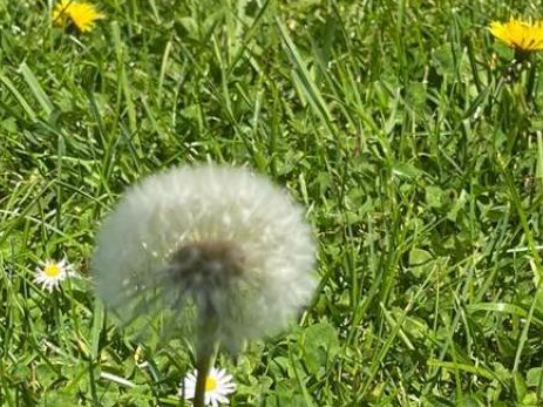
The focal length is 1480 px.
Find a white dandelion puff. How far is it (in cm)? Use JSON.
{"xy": [208, 256], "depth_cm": 29.3}
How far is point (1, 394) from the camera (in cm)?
40.1
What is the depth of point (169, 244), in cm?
30.1
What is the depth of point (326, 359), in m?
0.428
